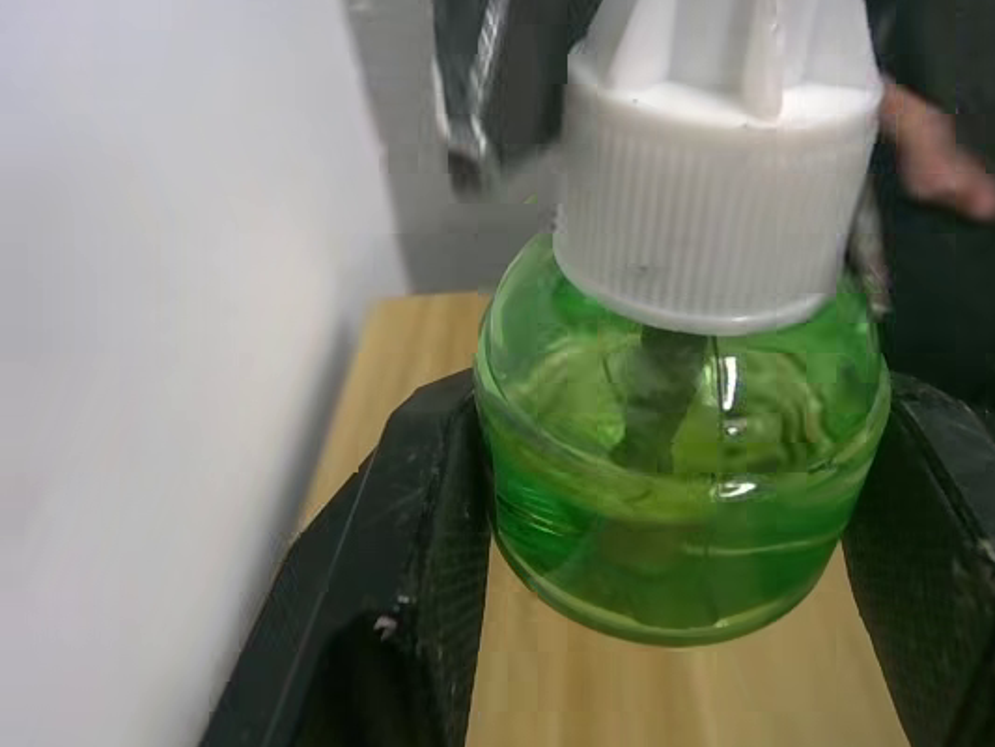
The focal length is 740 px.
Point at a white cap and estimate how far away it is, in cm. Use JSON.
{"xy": [723, 94], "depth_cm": 5.5}
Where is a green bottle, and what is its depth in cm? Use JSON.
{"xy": [682, 374], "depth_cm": 6.4}
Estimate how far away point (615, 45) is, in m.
0.06
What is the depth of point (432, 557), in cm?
6.1
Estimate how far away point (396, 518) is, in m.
0.06
